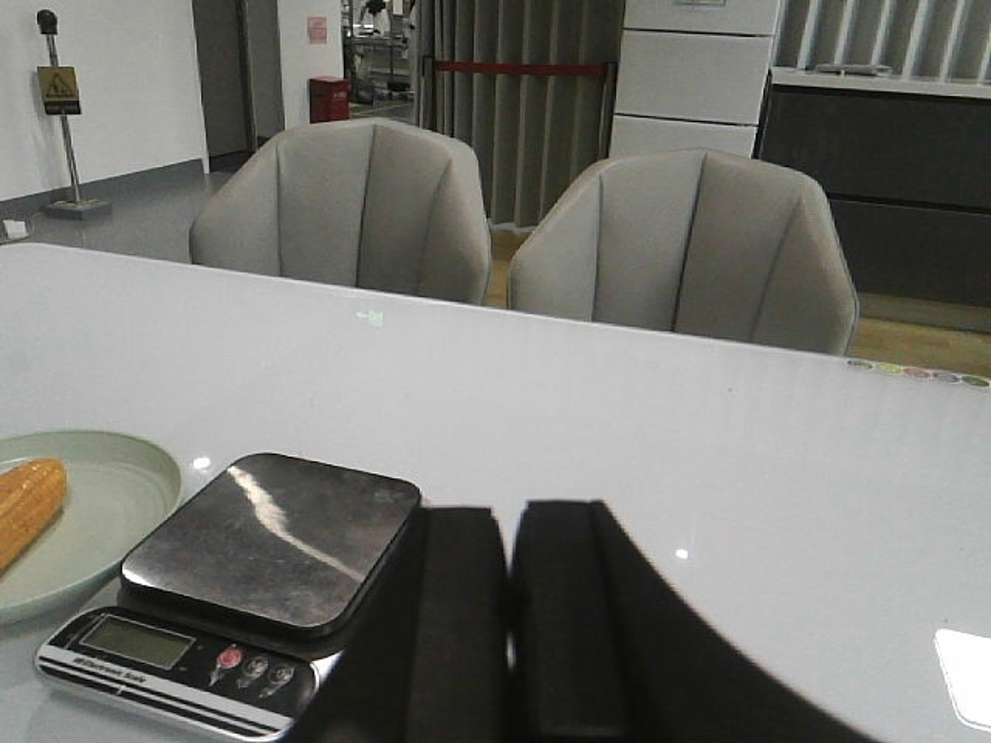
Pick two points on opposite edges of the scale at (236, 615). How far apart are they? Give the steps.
Actual span ≈ 19.4 cm
Edge pixels: (141, 712), (367, 474)
Span in the image = √((367 - 141)² + (712 - 474)²) = 328 px
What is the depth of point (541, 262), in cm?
113.2
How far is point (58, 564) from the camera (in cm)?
46.9
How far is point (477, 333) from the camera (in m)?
0.865
